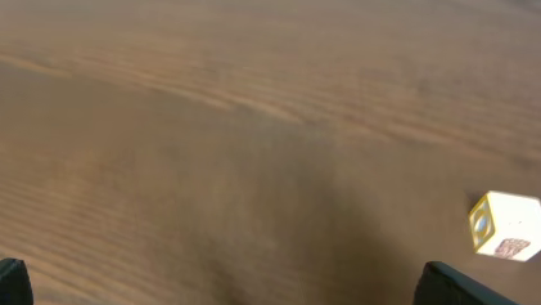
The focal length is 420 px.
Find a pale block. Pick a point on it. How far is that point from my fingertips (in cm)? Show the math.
Where the fingertips would meet: pixel (215, 282), depth ~ 9.5 cm
Pale block: pixel (510, 223), depth ~ 25.1 cm
Forward = object depth - fingertip depth = 25.1 - 9.5 = 15.6 cm
Right of the fingertips ~ 17.7 cm
Down from the fingertips ~ 2.0 cm
Straight-line distance = sqrt(forward**2 + right**2 + down**2) = sqrt(15.6**2 + 17.7**2 + 2.0**2) = 23.7 cm
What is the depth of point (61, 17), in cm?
45.7
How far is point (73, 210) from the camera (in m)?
0.299
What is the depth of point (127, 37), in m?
0.430
